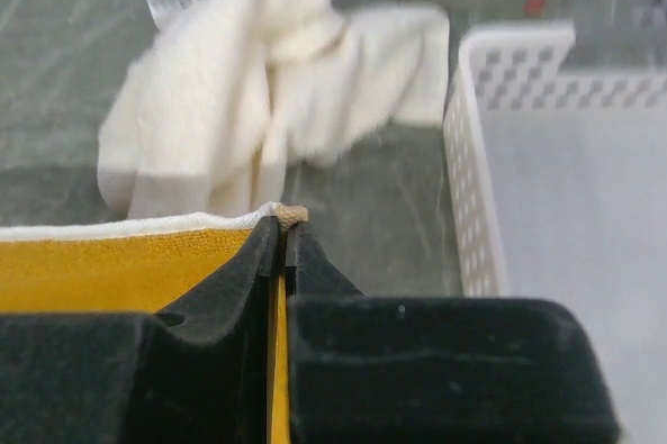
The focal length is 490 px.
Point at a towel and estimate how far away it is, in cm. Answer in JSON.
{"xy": [268, 78], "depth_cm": 29.7}
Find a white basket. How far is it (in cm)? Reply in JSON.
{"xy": [613, 160], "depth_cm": 32.0}
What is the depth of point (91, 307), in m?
0.201
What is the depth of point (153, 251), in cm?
18.8
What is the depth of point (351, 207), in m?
0.317
